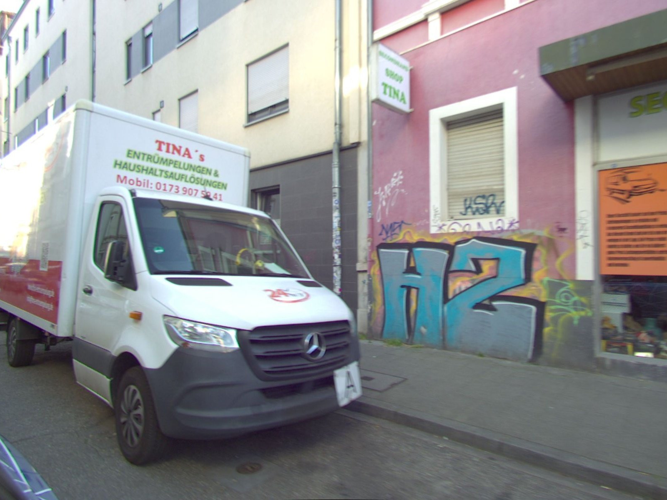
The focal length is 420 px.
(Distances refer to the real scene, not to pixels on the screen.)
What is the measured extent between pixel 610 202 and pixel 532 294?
1355 mm

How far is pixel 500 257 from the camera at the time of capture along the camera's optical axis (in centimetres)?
550

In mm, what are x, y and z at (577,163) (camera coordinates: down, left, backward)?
(-1001, -2917, -4920)

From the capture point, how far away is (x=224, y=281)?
126 inches

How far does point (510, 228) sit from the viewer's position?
17.9 ft

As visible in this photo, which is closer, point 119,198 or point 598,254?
point 119,198

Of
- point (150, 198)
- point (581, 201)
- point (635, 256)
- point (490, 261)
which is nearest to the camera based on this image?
point (150, 198)

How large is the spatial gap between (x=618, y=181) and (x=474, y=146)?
1.95 meters

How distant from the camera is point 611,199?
4.72 meters

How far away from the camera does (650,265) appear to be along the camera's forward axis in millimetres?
4486

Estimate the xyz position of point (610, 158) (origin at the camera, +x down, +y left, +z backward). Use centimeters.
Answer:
(-103, -319, -474)

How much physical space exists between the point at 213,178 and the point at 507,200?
3.95 meters

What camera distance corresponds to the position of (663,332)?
4.71 meters

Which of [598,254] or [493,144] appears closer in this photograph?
[598,254]

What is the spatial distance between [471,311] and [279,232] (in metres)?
2.93

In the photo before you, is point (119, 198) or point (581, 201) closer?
point (119, 198)

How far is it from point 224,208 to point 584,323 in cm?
429

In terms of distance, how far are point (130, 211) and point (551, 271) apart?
473 cm

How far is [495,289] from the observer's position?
5570mm

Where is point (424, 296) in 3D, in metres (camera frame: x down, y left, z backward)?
(0.69, -1.38, -6.27)

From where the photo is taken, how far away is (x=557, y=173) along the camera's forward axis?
505 cm

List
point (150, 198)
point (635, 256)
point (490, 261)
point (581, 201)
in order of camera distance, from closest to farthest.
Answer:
point (150, 198) → point (635, 256) → point (581, 201) → point (490, 261)

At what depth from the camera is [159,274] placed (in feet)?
10.6
